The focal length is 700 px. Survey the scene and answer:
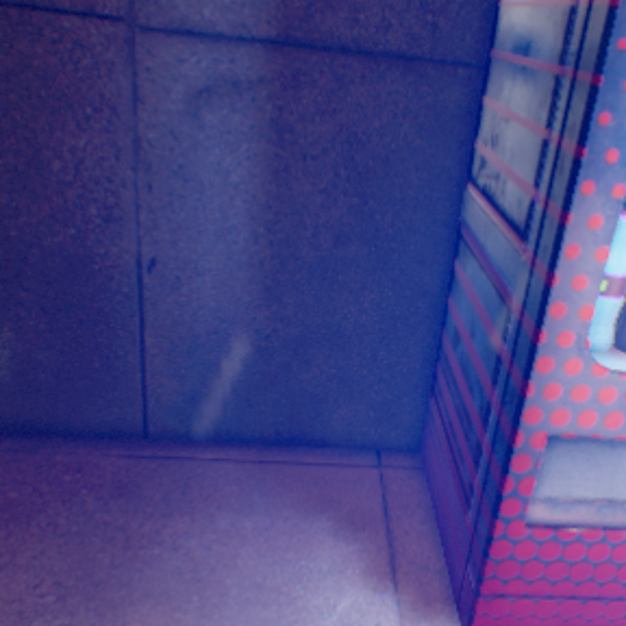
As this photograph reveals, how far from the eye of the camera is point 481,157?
1939 mm

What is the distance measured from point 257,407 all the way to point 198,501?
1.28 feet

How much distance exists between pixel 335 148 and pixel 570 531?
1242 millimetres

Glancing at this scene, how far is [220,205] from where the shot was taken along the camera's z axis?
2.15m

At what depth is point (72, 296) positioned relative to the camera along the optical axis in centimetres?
227

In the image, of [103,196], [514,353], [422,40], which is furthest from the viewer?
[103,196]

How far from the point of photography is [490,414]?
165cm

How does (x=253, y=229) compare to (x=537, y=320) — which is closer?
(x=537, y=320)

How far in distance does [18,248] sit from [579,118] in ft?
5.50

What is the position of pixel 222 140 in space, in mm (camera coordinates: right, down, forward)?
(-250, -493, 2074)

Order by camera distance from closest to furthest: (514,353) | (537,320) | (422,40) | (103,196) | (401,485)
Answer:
(537,320) → (514,353) → (422,40) → (103,196) → (401,485)

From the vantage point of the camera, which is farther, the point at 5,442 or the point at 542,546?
the point at 5,442

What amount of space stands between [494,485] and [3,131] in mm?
1648

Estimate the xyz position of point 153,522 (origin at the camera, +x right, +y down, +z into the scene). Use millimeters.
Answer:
(-459, 620, 2073)

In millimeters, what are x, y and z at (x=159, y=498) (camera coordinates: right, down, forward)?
(-461, 577, 2176)

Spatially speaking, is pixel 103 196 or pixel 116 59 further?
pixel 103 196

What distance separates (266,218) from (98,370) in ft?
2.51

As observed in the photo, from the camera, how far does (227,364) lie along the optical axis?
2.36m

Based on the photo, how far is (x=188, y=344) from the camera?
7.65ft

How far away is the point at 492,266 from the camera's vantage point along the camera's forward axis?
5.70 ft

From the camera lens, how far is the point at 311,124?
205 centimetres

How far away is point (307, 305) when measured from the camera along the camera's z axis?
7.45ft

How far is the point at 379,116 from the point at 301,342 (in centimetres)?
76
